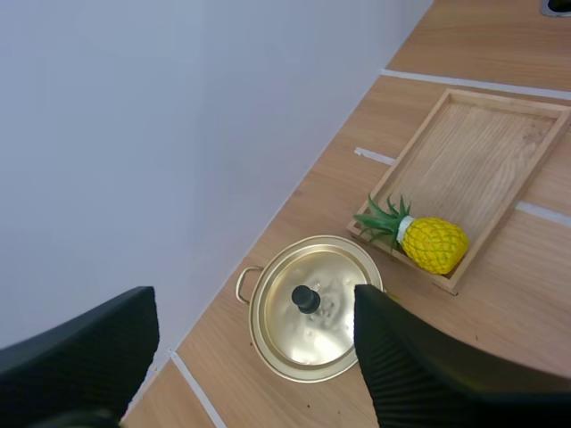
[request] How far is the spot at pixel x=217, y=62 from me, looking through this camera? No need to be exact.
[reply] 423 mm
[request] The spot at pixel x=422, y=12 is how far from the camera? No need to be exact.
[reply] 646 mm
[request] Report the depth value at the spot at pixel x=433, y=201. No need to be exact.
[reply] 455 mm
